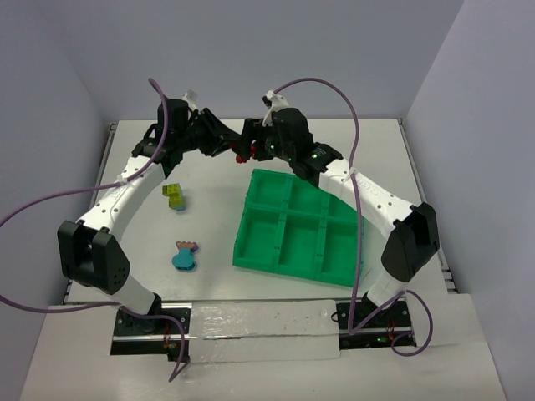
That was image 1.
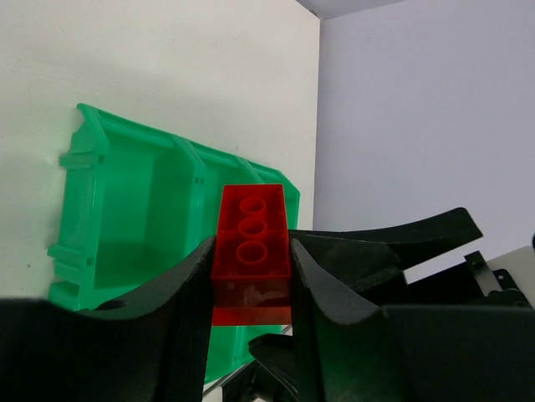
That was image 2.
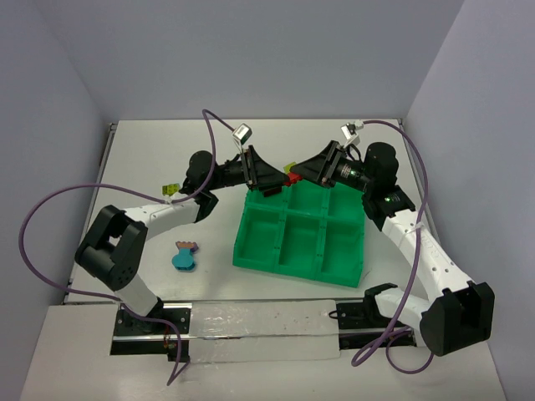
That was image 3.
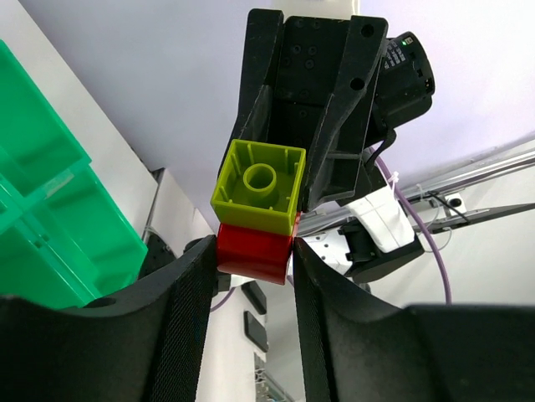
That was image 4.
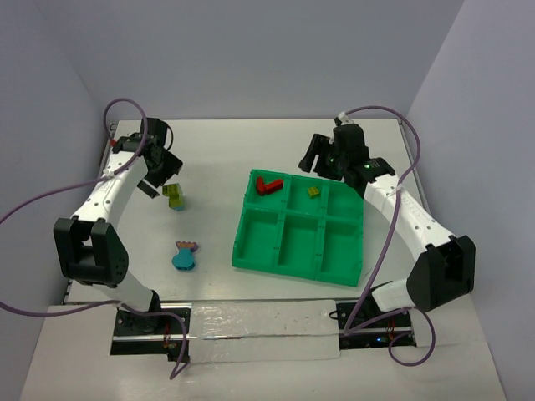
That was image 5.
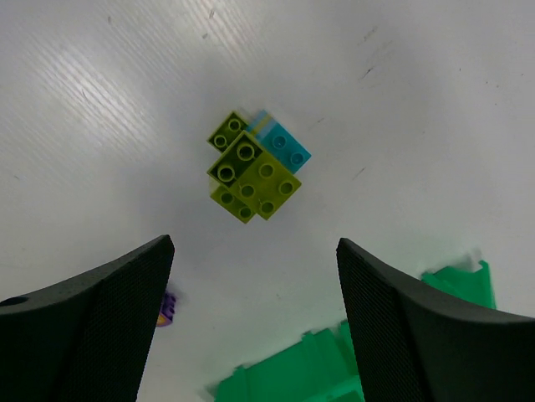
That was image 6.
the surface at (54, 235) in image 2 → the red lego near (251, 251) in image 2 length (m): 0.288
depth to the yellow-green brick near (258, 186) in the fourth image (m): 0.136
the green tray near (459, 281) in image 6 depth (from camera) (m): 0.350
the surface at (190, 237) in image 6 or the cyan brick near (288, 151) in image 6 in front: cyan brick near (288, 151) in image 6
